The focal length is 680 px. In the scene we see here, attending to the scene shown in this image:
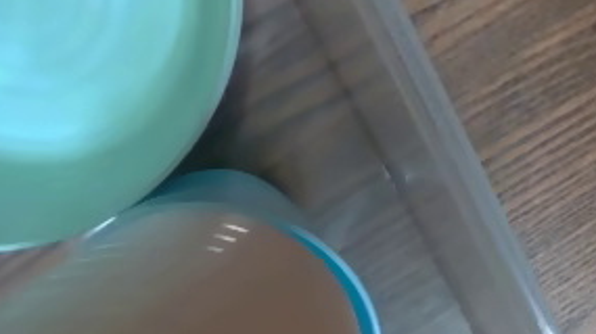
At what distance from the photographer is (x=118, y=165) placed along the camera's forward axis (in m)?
0.181

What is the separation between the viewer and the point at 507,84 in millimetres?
221

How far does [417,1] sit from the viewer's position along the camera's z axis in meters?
0.216

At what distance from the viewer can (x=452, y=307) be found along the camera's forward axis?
237mm

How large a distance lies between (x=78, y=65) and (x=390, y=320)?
0.423 feet

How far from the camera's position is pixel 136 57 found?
19.8cm

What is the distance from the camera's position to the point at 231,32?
153 mm

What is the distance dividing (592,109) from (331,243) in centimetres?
10.0

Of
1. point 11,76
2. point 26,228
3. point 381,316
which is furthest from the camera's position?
point 381,316

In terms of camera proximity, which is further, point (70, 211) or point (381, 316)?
point (381, 316)

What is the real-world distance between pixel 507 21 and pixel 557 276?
9.2 centimetres

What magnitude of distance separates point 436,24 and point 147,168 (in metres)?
0.104

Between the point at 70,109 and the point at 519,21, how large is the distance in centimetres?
13.9

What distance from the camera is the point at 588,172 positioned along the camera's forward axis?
22.7cm

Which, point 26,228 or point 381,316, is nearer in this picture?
point 26,228

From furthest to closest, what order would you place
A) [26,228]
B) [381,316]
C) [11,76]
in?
1. [381,316]
2. [11,76]
3. [26,228]

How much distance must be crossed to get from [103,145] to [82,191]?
0.067 feet

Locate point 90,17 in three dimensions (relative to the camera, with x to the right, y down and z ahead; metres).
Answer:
(-0.055, -0.040, 0.198)

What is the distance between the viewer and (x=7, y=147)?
198 millimetres

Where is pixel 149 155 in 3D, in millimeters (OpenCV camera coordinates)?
(-36, -2, 174)

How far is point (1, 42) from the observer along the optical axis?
0.655 feet

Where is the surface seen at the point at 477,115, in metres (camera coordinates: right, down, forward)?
(0.060, -0.017, 0.223)
